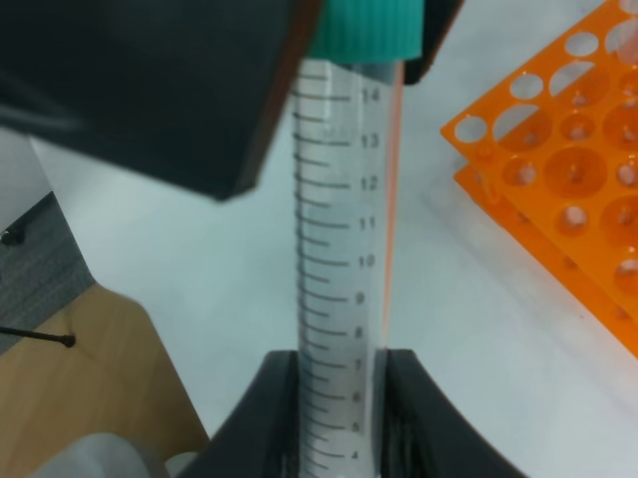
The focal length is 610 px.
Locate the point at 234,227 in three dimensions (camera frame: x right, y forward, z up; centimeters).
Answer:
(-5.8, 40.4, 0.8)

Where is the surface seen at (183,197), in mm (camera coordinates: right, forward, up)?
(-96, 427, 30)

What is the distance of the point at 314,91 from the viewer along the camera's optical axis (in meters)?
0.085

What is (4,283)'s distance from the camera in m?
1.662

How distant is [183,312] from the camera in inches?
15.48

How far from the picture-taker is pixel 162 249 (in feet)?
1.366

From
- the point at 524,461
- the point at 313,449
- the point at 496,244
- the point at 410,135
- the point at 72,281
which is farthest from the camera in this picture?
the point at 72,281

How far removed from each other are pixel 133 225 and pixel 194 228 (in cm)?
5.1

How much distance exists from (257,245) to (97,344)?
3.768 ft

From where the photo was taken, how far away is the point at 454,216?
1.177 ft

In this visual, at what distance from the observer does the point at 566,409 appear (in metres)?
0.302

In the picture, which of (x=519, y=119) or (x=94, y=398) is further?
(x=94, y=398)

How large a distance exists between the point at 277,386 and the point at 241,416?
0.036ft

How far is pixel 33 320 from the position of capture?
62.69 inches

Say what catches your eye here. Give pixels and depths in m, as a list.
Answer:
- rack (568, 169): 0.296 m
- cap (364, 24): 0.080 m

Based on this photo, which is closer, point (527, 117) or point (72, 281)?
point (527, 117)

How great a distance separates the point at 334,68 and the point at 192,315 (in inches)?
12.86

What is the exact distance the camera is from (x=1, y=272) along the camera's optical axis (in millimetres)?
1680
